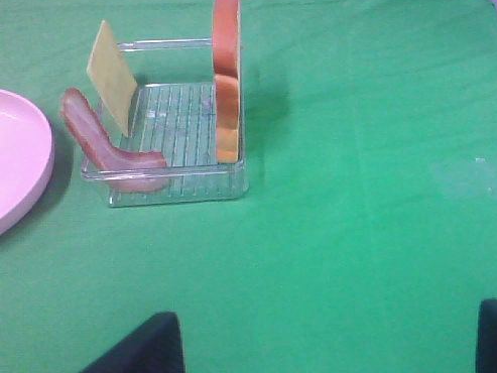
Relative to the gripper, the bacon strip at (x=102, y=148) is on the left.
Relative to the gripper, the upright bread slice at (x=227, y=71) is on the left.
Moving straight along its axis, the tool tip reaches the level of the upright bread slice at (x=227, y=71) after 0.320 m.
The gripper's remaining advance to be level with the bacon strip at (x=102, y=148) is 0.328 m.
